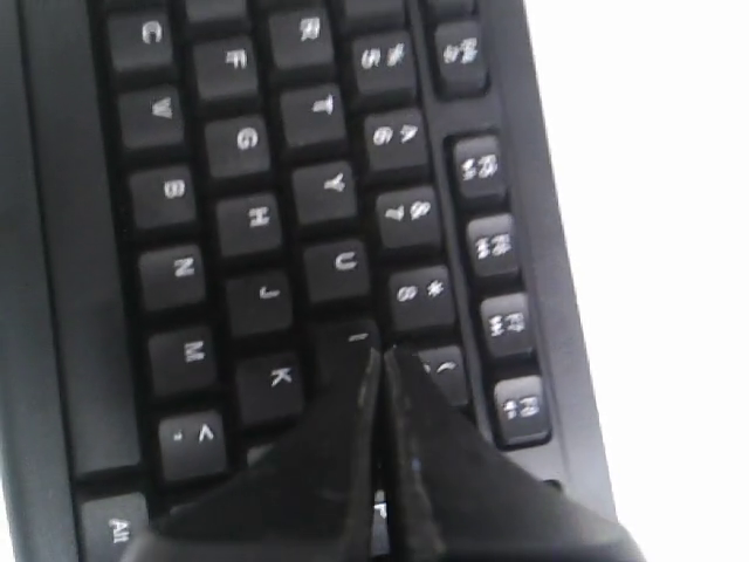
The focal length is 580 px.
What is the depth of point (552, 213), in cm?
14.1
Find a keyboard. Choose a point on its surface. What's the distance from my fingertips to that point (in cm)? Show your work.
Where the fingertips would meet: pixel (381, 420), depth ≈ 12.0 cm
Keyboard: pixel (306, 196), depth ≈ 13.7 cm
Ahead = object depth - fingertip depth = 13.7 - 12.0 = 1.7 cm
Right of the fingertips ≈ -1.8 cm
Down from the fingertips ≈ -4.9 cm
Total distance = √(ahead² + right² + down²) = √(1.7² + (-1.8)² + (-4.9)²) = 5.5 cm
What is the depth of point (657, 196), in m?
0.162
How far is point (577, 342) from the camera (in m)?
0.138
